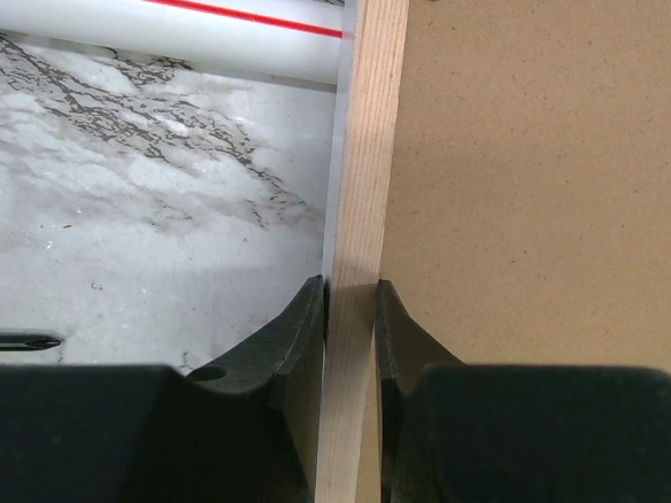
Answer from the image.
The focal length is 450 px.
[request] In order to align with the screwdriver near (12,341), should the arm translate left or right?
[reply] Left, no doubt.
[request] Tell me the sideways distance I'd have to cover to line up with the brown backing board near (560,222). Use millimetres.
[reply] 75 millimetres to the right, more or less.
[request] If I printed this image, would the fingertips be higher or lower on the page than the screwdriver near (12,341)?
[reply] The fingertips are higher in the image.
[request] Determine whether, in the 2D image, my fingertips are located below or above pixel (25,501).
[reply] In the 2D image, the fingertips are above pixel (25,501).
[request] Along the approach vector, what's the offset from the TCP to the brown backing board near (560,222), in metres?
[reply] That'd be 0.026 metres.
